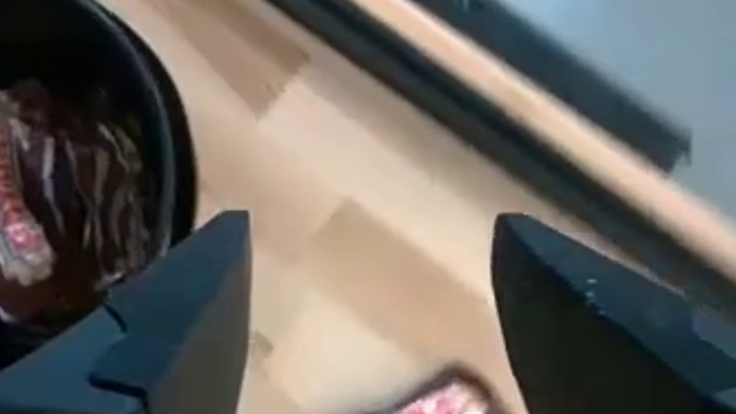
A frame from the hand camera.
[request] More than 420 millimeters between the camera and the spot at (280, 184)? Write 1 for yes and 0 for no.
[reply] 0
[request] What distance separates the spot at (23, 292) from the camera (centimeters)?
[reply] roughly 27.4 centimeters
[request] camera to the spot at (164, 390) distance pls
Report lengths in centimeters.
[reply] roughly 6.5 centimeters
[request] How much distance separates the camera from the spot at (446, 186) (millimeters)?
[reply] roughly 342 millimeters
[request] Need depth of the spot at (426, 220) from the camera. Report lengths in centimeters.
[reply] roughly 34.0 centimeters
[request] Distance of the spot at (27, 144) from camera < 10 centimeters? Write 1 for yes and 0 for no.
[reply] 0
